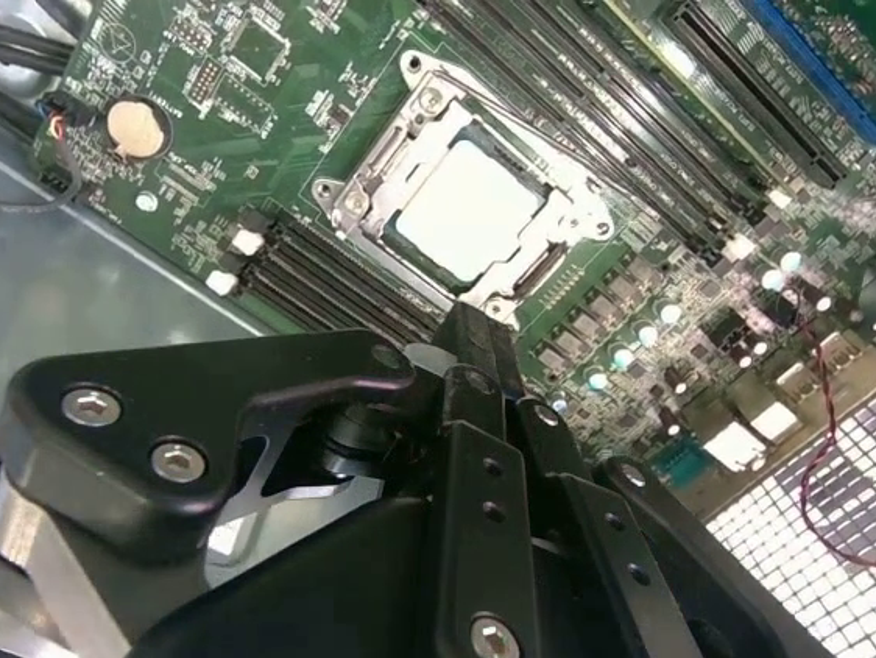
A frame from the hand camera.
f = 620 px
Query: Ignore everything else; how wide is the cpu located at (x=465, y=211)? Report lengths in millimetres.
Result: I'd say 43 millimetres.
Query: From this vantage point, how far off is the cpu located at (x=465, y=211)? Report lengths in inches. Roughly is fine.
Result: 9 inches from the camera.
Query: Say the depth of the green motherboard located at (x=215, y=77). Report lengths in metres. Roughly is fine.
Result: Roughly 0.22 metres from the viewpoint.
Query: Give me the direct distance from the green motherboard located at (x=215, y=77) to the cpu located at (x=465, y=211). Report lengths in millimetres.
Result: Roughly 102 millimetres in a straight line.
